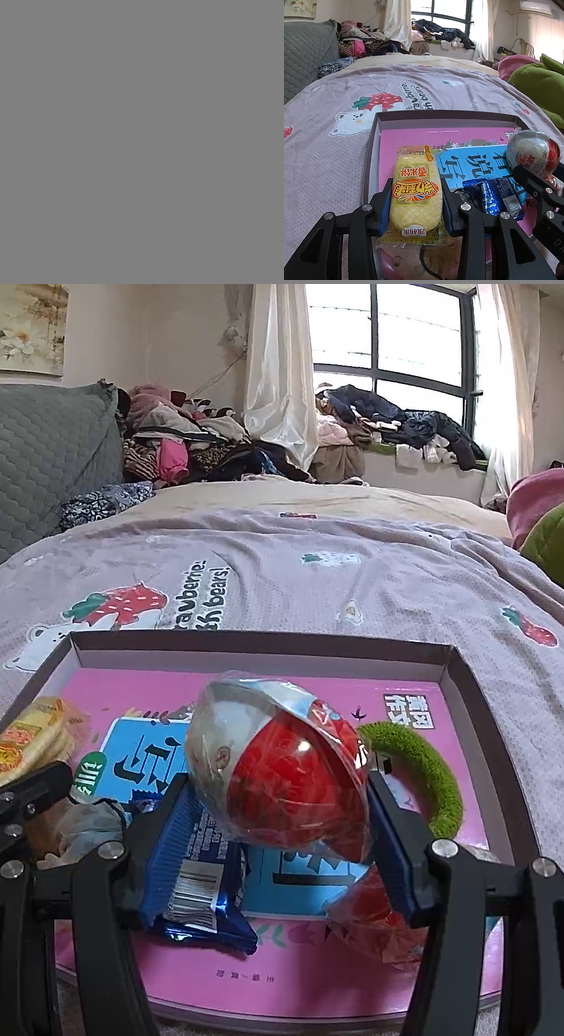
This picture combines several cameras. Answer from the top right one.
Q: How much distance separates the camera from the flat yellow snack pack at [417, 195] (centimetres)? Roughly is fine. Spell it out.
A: nine centimetres
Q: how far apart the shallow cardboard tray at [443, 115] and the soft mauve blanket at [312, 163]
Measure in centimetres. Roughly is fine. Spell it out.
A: twenty-three centimetres
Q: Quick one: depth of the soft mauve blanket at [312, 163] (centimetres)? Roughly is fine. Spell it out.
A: fifteen centimetres
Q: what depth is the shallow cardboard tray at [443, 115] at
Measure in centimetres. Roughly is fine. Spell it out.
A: twenty-three centimetres
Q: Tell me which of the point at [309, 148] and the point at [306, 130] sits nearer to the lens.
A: the point at [309, 148]
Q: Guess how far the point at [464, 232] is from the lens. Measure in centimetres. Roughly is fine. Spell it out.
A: six centimetres
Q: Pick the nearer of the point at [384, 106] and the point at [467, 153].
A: the point at [467, 153]
